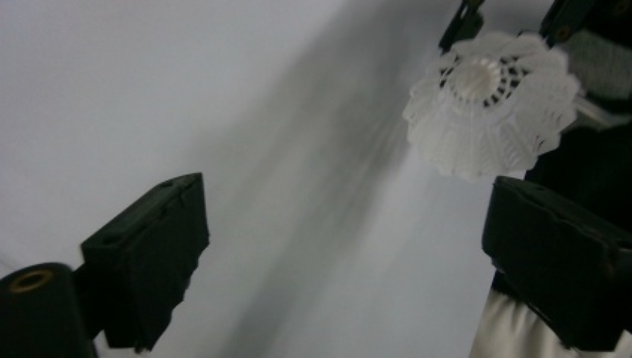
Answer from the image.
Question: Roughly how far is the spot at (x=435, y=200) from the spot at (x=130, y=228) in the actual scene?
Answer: 21.6 cm

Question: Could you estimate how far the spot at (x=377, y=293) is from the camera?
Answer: 21.0 cm

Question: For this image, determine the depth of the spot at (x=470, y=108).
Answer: 16.0 cm

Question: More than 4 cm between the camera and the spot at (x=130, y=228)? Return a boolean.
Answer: true

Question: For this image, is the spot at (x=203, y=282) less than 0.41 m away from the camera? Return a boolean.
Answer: true

